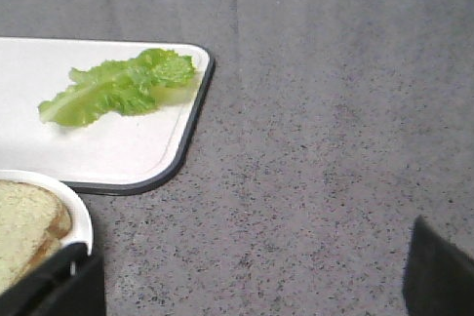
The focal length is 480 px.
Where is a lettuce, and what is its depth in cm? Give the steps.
Location: (124, 88)
Edges: (38, 109), (193, 69)
Span in the image = sqrt((193 - 38)^2 + (109 - 69)^2) = 160 px
Actual span ≈ 15.1 cm
Depth = focal length * actual span / span in the image = 480 * 15.1 / 160 = 45.3 cm
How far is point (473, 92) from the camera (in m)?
0.488
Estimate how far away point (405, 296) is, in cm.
11.6
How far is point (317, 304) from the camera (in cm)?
31.0
